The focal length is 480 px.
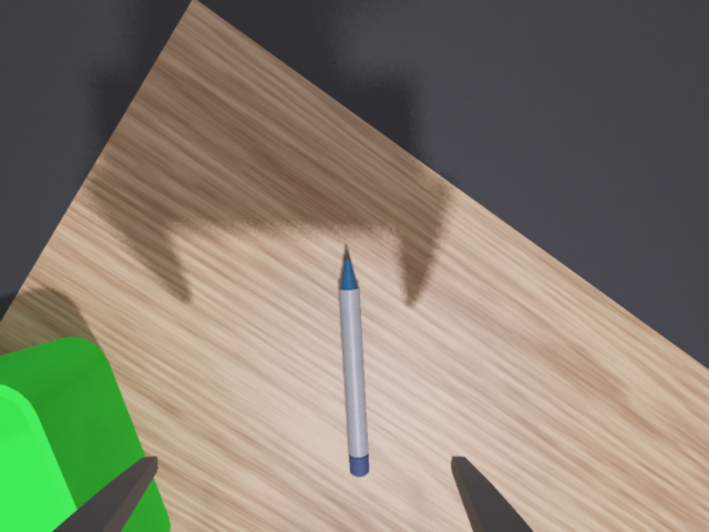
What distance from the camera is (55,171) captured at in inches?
7.71

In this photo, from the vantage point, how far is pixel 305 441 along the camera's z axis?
0.707 feet

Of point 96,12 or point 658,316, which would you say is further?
point 658,316

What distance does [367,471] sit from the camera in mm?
210

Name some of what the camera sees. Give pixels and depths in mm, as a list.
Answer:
- pen (353, 370): 201 mm

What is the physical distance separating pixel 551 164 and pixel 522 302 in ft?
0.19

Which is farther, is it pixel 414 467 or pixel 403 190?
pixel 414 467

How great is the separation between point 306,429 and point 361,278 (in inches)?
2.84

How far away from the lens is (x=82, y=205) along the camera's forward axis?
0.20 m

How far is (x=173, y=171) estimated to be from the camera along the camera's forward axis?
196 mm

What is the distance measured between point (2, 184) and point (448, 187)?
181mm

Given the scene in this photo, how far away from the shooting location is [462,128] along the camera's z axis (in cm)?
19.4

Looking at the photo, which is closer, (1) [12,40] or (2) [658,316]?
(1) [12,40]

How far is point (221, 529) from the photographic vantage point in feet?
0.73

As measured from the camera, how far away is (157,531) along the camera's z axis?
209 mm

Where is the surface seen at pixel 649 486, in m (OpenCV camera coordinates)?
(0.134, 0.100, 0.220)

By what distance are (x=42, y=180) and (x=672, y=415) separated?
11.28 inches

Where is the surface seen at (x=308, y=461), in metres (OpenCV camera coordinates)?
(-0.021, 0.088, 0.217)
